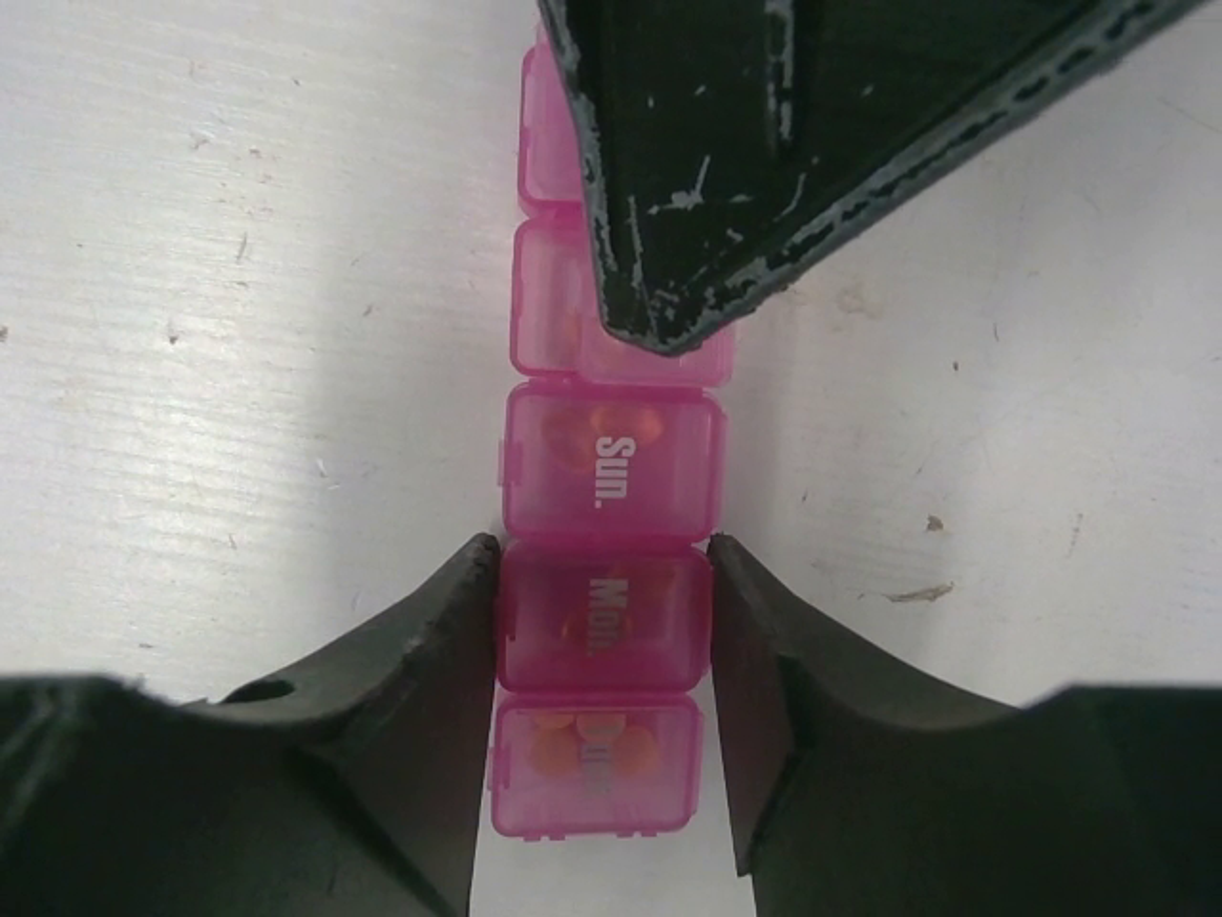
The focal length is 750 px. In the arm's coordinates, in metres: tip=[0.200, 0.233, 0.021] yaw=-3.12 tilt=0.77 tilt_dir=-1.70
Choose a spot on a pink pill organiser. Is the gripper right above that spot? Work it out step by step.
Pink pill organiser: pixel (583, 765)
Where the gripper would land: (606, 551)
Error right in the picture ≈ -0.007 m
Error up in the picture ≈ -0.036 m
Picture right, in the arm's axes = (cos(yaw), sin(yaw)) = (cos(-3.12), sin(-3.12)) = (-1.000, -0.022)
Picture up, in the arm's axes = (-sin(yaw), cos(yaw)) = (0.022, -1.000)
Move = error right × picture right + error up × picture up = -0.007 × (-1.000, -0.022) + (-0.036) × (0.022, -1.000) = (0.006, 0.036) m
Goal = tip + move = (0.200, 0.233) + (0.006, 0.036) = (0.206, 0.269) m
Length of the move = √(0.006² + 0.036²) = 0.036 m
Lined up (within 0.02 m)? 0.036 ≥ 0.02, so no
